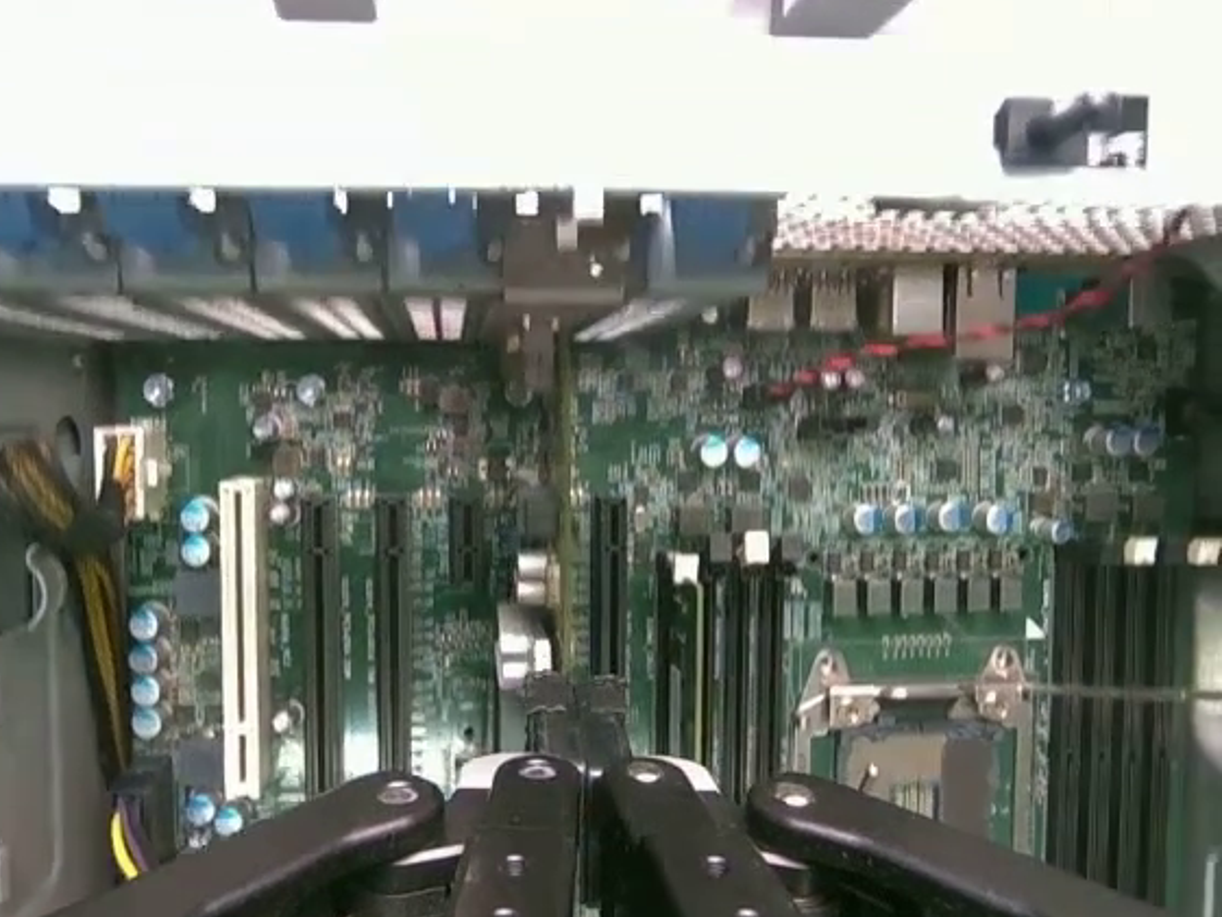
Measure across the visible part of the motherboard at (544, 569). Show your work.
Actual size ≈ 30.4 cm
Edges: (127, 548), (1149, 601)
Size in pixels = √((1149 - 127)² + (601 - 548)²) = 1023 px
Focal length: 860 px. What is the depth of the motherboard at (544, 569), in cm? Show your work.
Distance = focal length × actual size / size in pixels = 860 × 30.4 / 1023 = 25.6 cm
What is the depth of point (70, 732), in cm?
22.0
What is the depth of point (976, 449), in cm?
25.7
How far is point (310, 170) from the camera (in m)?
0.093
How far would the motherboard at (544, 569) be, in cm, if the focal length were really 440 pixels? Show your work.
Distance = focal length × actual size / size in pixels = 440 × 30.4 / 1023 = 13.1 cm
